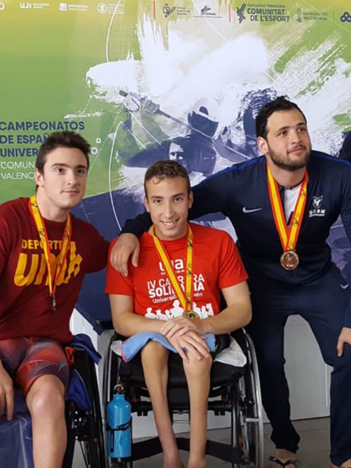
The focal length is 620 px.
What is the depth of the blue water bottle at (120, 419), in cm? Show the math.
Opposite edges: (119, 384), (119, 463)
Real size ≈ 27.5 cm
Size in the image = 463 − 384 = 79 px
Distance from the camera = focal length × real size / size in the image = 620 × 27.5 / 79 = 215.8 cm
